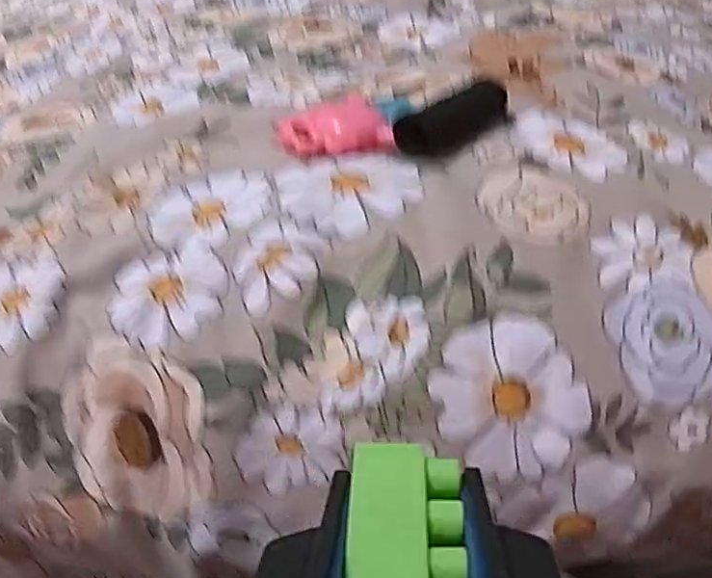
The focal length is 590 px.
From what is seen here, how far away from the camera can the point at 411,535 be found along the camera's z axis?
93 millimetres

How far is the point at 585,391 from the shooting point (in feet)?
0.835

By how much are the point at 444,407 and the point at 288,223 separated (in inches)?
5.05

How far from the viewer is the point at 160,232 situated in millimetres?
316

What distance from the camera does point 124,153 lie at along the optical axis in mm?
380

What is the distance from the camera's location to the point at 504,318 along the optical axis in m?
0.269

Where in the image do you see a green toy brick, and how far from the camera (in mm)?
(389, 565), 88 mm

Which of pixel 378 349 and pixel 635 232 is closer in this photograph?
pixel 378 349

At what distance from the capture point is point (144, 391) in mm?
268

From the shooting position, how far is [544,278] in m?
0.280

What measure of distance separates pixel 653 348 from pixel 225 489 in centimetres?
21.7

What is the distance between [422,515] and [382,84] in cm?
39.9

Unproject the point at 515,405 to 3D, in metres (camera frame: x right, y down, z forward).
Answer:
(0.072, 0.052, 0.256)

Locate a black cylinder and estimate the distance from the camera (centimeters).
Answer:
(452, 122), 35.9 centimeters

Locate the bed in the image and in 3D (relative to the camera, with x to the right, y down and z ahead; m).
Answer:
(221, 7), at (-0.156, -0.320, 0.605)

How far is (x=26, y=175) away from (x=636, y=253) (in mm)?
400

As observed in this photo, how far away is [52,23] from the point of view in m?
0.643

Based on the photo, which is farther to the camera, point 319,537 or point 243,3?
point 243,3

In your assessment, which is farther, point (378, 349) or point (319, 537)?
point (378, 349)

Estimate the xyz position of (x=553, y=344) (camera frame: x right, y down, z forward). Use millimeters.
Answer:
(91, 25, 263)
